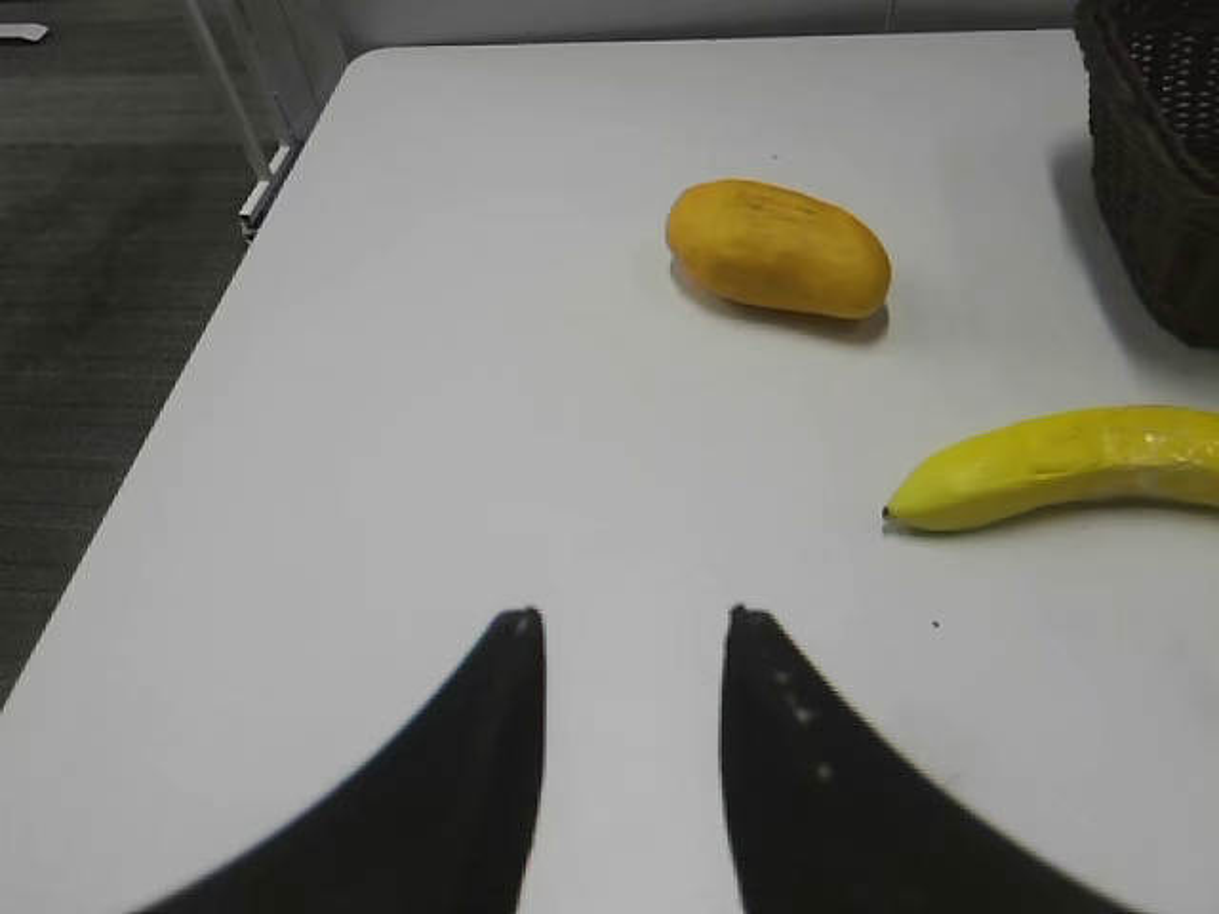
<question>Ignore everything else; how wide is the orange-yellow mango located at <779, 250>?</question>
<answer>0.057 meters</answer>
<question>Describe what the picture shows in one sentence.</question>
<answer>A gripper's two dark fingers reach over a white table holding an orange-yellow mango-like fruit, a yellow banana and part of a dark basket.</answer>
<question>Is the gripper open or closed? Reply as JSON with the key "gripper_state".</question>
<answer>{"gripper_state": "open"}</answer>
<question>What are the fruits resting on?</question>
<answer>A white table</answer>
